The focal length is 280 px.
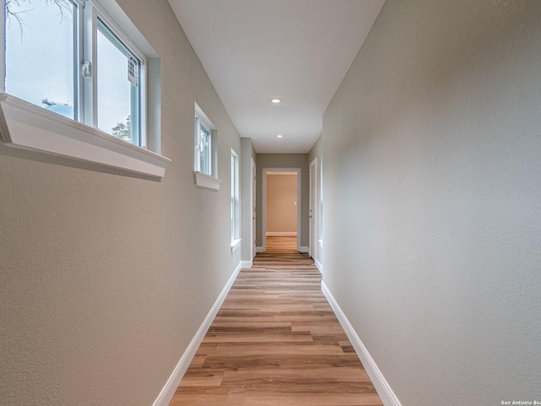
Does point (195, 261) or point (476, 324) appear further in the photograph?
point (195, 261)

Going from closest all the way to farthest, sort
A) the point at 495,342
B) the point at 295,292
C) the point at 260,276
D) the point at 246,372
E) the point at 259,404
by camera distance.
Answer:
1. the point at 495,342
2. the point at 259,404
3. the point at 246,372
4. the point at 295,292
5. the point at 260,276

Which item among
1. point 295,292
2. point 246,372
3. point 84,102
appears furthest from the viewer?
point 295,292

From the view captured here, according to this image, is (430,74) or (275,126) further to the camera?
(275,126)

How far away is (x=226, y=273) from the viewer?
3814mm

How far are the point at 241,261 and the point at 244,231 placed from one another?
568 mm

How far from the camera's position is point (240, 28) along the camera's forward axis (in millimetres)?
1977

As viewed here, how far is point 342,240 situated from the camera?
279 centimetres

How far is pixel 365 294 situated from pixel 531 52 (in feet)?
5.63

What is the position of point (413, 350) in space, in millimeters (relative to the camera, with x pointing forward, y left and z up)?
(1342, -683, -704)

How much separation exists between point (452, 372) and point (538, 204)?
71cm

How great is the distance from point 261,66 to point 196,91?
2.09ft

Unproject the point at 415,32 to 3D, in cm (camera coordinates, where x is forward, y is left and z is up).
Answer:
(133, -69, 80)

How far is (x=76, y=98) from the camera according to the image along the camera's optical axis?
3.52 ft

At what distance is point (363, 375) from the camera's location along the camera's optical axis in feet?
6.53

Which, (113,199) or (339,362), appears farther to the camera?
(339,362)

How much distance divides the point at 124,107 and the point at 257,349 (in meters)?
2.01

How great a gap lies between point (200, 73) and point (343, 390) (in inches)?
104

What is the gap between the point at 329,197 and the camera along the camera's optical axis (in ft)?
11.7

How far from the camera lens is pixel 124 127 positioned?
1432mm

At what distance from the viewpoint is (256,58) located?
241cm

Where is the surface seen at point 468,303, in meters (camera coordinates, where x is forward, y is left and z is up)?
(0.95, -0.67, -0.34)

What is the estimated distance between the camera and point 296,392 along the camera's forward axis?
183cm
